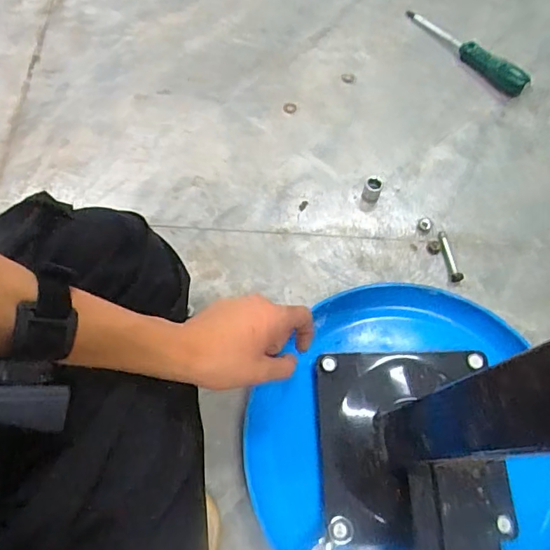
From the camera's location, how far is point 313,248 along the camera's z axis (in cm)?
55.0

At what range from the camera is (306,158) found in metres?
0.599

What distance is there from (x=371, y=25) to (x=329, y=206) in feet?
0.950

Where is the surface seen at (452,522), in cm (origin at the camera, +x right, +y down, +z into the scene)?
(11.4, 16.0, 32.0)

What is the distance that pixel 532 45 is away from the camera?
2.270ft

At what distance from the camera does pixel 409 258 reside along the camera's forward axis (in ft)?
1.802

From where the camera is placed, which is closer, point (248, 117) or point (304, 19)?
point (248, 117)

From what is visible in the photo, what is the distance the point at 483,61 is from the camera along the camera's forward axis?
0.645 m

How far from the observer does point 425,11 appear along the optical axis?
0.698 metres

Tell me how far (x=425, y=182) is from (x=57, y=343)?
1.472ft

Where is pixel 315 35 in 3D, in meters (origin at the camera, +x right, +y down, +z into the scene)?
(0.054, -0.325, 0.685)

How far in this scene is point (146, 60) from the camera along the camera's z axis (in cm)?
65.4

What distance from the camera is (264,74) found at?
2.135ft

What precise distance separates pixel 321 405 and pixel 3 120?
1.673 feet

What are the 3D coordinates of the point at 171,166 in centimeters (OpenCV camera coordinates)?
(-12.1, -12.6, 58.6)

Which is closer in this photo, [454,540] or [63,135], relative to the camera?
[454,540]

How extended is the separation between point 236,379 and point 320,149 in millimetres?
329

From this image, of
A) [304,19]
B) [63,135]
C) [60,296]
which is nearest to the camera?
[60,296]

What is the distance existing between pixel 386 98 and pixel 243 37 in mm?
208

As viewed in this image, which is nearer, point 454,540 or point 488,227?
point 454,540

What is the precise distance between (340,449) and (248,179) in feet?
1.023

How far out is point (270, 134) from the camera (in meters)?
0.612

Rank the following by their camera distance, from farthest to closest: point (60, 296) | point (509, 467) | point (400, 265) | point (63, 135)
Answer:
point (63, 135)
point (400, 265)
point (509, 467)
point (60, 296)
